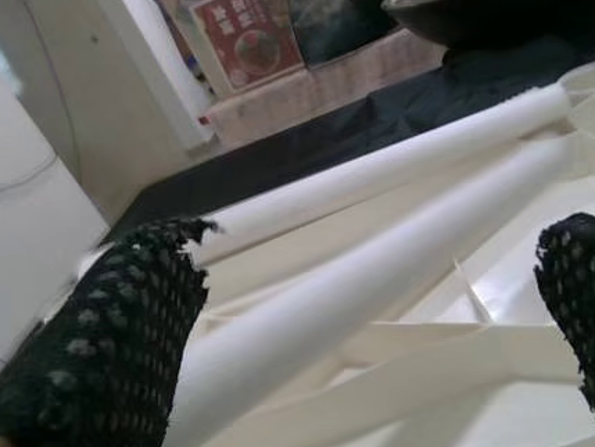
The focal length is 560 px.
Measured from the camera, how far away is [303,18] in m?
0.980

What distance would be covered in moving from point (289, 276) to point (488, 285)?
0.154 m

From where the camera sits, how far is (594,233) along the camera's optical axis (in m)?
0.083

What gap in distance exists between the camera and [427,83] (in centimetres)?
65.6

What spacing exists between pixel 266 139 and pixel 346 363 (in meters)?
0.506

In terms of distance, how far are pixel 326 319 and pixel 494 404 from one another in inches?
3.83

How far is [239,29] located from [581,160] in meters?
0.793

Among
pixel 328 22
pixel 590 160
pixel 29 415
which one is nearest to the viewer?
pixel 29 415

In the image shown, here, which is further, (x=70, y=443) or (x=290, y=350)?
(x=290, y=350)

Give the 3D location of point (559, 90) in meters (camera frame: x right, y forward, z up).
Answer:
(0.175, 0.362, 0.088)

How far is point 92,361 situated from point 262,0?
39.86 inches

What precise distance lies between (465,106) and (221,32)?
631mm

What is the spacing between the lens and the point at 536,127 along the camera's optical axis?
36.7 cm

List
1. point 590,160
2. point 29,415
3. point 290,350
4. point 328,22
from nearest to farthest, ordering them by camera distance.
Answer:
point 29,415 < point 290,350 < point 590,160 < point 328,22

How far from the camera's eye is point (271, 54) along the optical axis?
104.1 cm

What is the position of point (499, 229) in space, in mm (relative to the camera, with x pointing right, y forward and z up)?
(131, 356, -4)

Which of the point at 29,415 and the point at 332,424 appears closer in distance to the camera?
the point at 29,415

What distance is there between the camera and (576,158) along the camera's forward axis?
360mm

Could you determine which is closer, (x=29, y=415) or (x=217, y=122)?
(x=29, y=415)

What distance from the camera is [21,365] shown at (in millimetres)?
64

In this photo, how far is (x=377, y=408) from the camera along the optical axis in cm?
26.9

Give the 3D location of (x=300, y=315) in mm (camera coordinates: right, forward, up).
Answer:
(1, 207, -34)

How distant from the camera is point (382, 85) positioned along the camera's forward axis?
1010 mm
